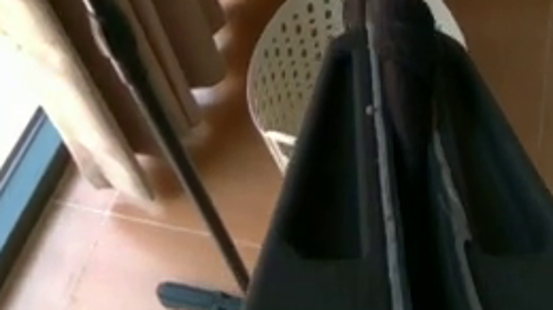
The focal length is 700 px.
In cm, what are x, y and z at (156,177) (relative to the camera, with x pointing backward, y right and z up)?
(-151.9, -25.1, -4.3)

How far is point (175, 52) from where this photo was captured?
140.4 cm

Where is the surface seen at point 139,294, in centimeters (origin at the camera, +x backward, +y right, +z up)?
(-138.5, -25.7, -26.2)

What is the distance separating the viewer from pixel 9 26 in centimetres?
101.5

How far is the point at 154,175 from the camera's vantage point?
1522mm

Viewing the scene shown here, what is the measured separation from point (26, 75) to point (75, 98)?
8.2cm

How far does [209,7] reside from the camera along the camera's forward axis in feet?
4.927

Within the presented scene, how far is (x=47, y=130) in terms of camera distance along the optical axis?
1578 millimetres

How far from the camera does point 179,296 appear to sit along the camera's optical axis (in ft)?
4.401

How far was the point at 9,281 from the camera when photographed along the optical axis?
1455 millimetres

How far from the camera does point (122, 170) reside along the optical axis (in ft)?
4.405

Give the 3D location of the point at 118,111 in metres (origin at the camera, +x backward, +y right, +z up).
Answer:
(-1.265, -0.280, 0.082)

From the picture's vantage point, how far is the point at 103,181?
1.437 m
